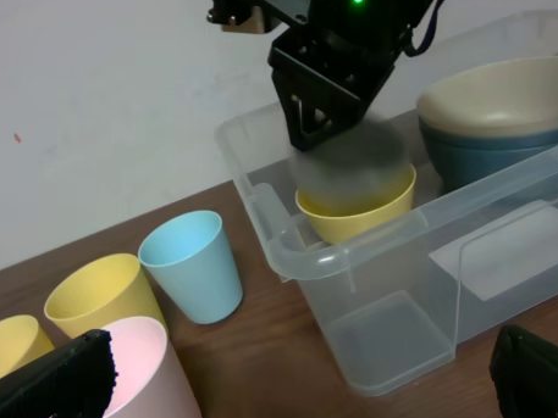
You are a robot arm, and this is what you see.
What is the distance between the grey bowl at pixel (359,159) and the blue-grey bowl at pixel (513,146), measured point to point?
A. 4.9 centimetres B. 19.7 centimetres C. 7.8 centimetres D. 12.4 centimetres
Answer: D
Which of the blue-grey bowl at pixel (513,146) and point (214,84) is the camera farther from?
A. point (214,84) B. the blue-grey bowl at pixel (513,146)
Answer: A
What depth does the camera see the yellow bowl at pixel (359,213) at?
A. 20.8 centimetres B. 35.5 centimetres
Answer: B
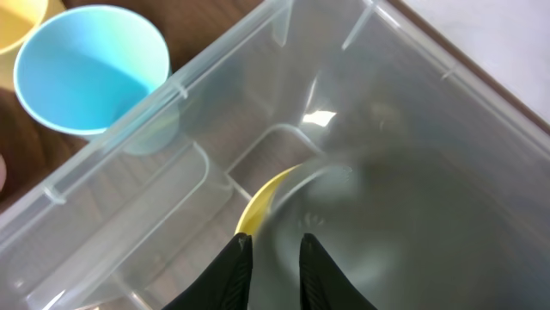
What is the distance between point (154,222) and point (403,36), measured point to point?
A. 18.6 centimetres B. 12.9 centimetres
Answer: B
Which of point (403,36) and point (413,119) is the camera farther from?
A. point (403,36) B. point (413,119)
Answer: B
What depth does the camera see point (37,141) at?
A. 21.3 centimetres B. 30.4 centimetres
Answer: A
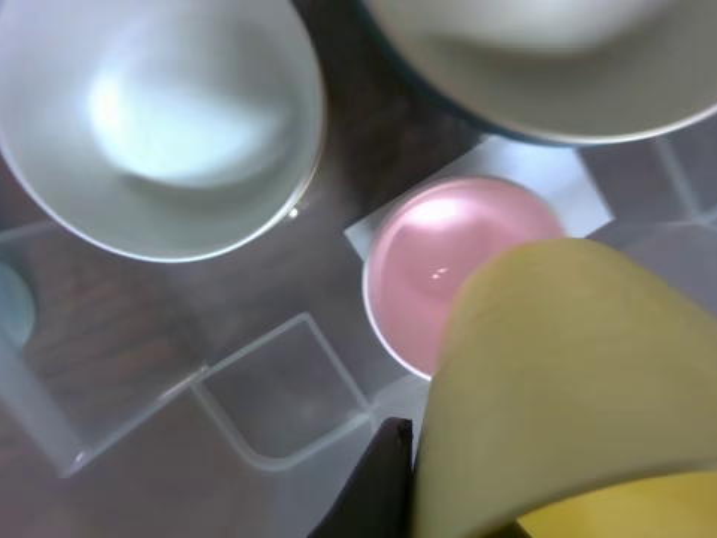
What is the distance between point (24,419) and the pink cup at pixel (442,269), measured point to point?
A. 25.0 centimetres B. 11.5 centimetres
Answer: A
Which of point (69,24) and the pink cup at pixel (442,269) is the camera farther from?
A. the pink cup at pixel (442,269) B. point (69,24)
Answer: A
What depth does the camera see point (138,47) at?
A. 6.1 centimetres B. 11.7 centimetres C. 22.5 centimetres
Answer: C
